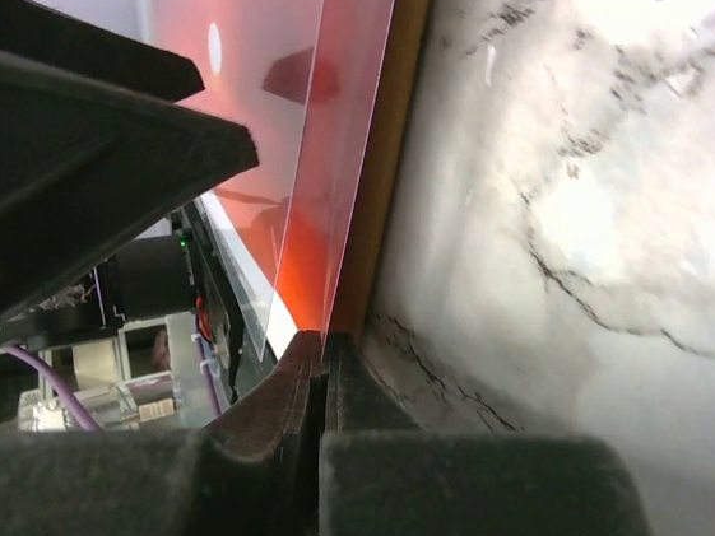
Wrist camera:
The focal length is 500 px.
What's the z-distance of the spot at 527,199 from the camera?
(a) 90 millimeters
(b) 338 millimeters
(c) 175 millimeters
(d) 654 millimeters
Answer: a
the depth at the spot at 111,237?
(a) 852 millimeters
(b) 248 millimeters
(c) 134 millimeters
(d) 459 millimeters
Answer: c
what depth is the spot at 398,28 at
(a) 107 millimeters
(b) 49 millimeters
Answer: a
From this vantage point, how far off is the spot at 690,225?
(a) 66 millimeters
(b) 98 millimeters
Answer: a
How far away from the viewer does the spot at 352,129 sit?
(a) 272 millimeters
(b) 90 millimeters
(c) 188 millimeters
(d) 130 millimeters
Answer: d
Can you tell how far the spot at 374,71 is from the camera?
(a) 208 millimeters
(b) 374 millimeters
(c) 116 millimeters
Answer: c
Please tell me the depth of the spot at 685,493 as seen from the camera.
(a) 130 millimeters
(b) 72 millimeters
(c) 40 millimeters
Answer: b
